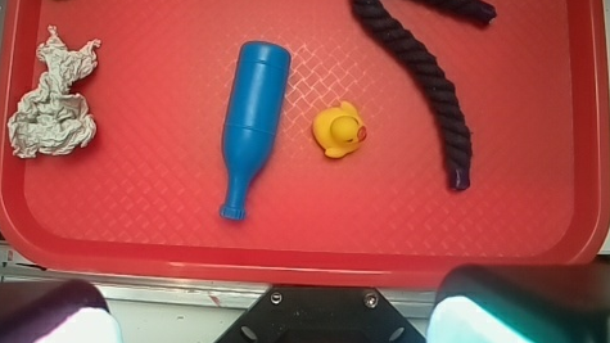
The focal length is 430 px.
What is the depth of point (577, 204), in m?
0.28
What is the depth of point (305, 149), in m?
0.30
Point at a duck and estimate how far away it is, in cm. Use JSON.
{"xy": [339, 129], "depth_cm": 27.8}
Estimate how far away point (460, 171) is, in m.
0.28
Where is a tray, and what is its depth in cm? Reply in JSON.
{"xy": [301, 248], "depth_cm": 29.1}
